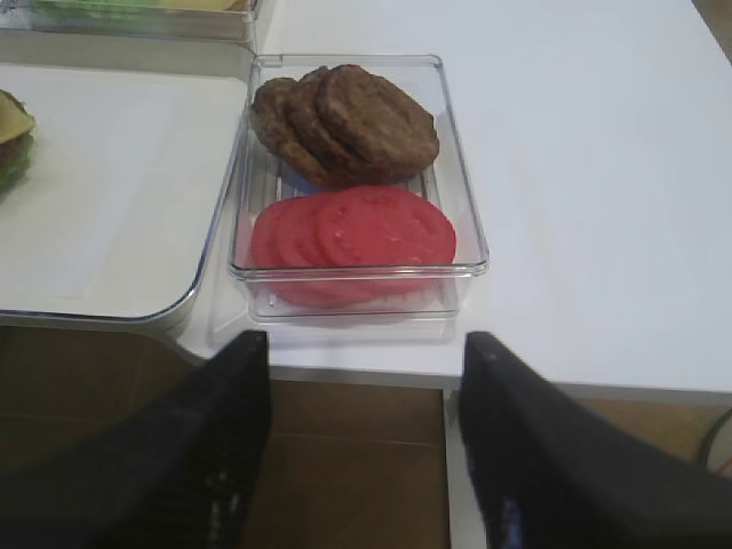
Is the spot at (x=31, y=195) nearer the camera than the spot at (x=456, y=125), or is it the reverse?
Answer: spot at (x=31, y=195)
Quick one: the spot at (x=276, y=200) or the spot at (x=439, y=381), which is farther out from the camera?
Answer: spot at (x=276, y=200)
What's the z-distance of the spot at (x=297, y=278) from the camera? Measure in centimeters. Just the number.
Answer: 28.2
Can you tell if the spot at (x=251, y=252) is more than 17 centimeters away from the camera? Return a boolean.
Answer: True
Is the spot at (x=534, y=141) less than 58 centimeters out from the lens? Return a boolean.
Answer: True
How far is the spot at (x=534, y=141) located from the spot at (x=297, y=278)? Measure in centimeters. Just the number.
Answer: 23.4
